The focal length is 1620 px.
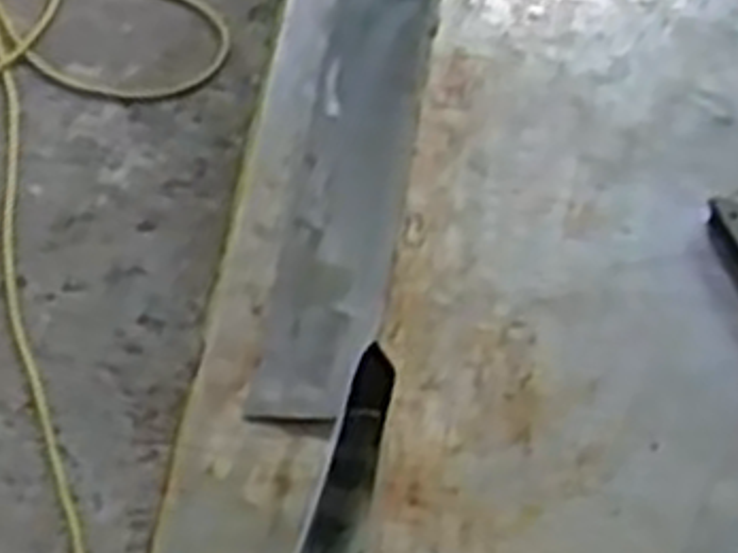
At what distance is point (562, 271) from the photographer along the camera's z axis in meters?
0.547

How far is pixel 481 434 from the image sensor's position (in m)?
0.506

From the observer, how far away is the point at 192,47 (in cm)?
174.2

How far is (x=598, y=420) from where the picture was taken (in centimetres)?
50.6

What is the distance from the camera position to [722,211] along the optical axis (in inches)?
21.70

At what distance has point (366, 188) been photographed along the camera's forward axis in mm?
570

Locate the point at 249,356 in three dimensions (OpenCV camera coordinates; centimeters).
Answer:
(-3.9, 2.6, 52.5)

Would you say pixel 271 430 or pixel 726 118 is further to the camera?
pixel 726 118

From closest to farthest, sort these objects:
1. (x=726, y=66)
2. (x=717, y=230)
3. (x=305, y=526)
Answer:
(x=305, y=526) → (x=717, y=230) → (x=726, y=66)

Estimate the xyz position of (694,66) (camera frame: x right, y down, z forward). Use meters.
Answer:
(0.121, -0.078, 0.611)

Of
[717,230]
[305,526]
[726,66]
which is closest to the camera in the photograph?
[305,526]

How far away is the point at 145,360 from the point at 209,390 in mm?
965

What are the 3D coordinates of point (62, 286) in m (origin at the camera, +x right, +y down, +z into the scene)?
(-0.289, 0.009, 1.534)

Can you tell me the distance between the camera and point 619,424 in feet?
1.660

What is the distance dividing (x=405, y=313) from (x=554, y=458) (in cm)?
7.3

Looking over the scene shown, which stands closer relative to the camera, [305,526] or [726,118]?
[305,526]

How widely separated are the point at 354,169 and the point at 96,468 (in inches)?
34.73

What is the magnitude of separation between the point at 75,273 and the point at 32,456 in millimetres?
210

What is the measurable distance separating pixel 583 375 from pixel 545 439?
28mm

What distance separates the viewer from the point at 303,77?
609 millimetres

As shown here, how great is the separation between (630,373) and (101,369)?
1.003 m

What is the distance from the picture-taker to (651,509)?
487 mm
